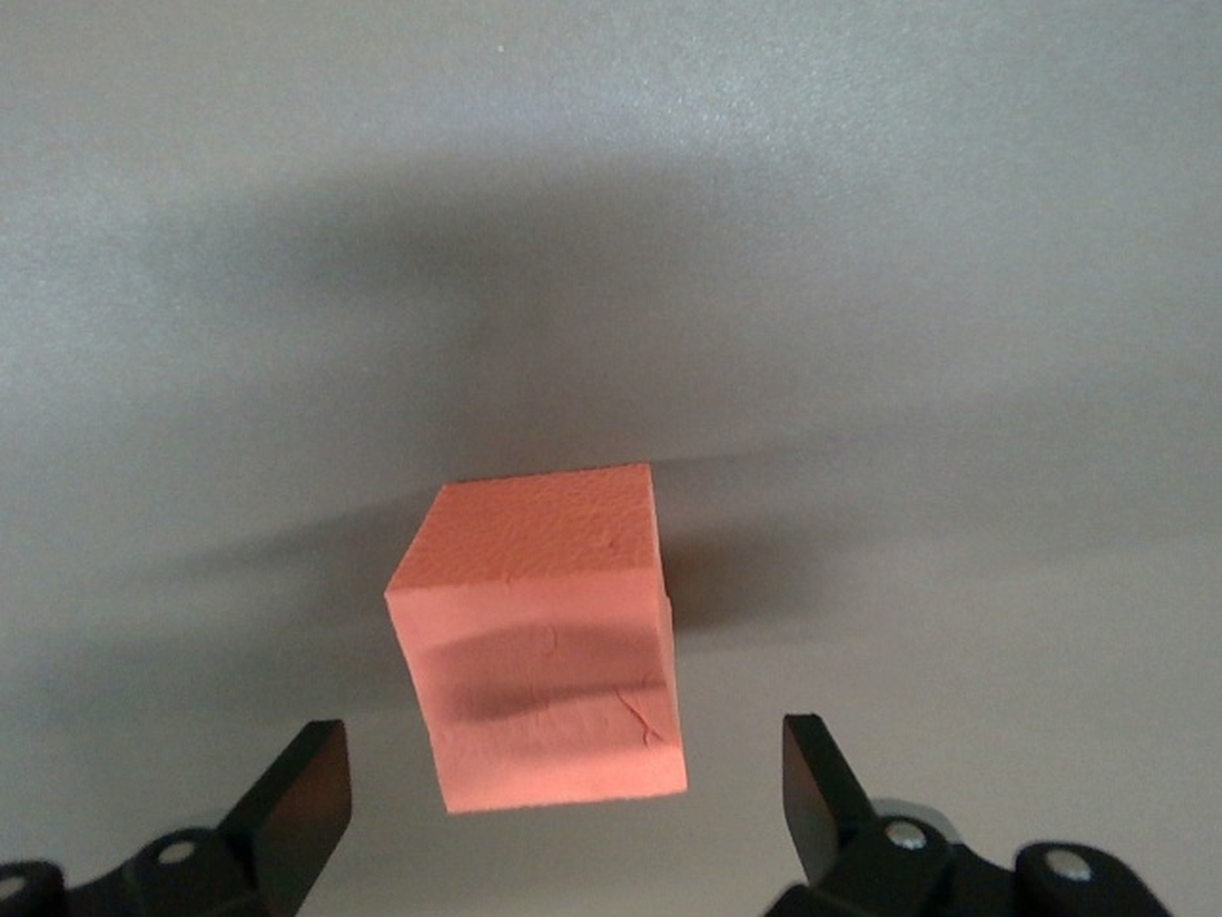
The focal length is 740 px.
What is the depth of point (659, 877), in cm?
27.1
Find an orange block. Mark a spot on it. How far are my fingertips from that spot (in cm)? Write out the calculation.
Where the fingertips would meet: pixel (567, 730), depth ≈ 16.4 cm
Orange block: pixel (527, 602), depth ≈ 16.4 cm
Ahead = object depth − fingertip depth = 16.4 − 16.4 = 0.0 cm
Right of the fingertips ≈ -0.9 cm
Down from the fingertips ≈ -2.8 cm
Distance = √(ahead² + right² + down²) = √(0.0² + (-0.9)² + (-2.8)²) = 2.9 cm
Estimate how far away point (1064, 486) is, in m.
0.210
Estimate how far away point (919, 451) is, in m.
0.207
